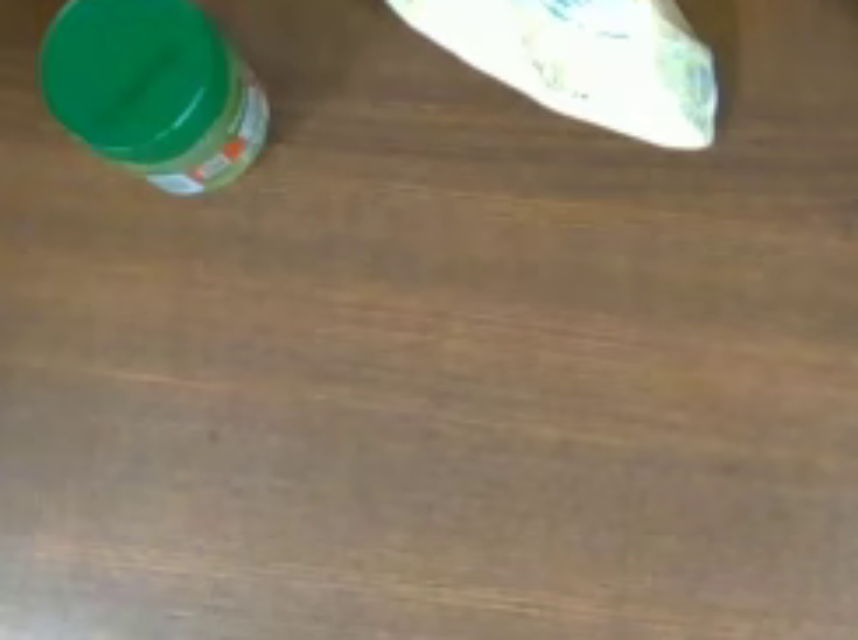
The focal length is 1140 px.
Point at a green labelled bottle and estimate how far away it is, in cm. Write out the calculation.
Position in the image: (152, 89)
Edges: (68, 5), (236, 173)
Span in the image = sqrt((236 - 68)^2 + (173 - 5)^2) = 238 px
Actual span: about 9.1 cm
Distance = focal length * actual span / span in the image = 1140 * 9.1 / 238 = 43.6 cm
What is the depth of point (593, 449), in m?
0.454
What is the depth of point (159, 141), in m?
0.413
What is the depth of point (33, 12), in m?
0.514
